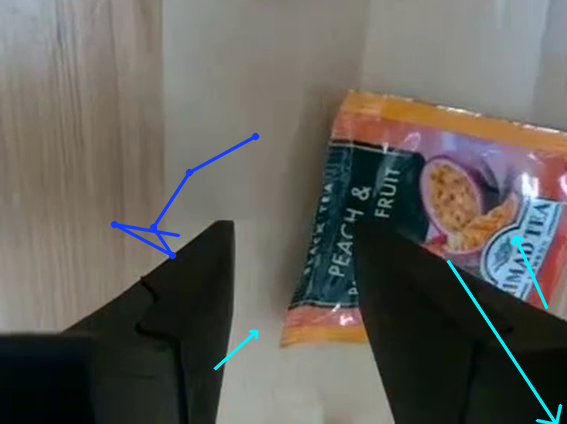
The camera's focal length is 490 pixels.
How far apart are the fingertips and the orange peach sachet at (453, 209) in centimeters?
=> 4.0 centimetres
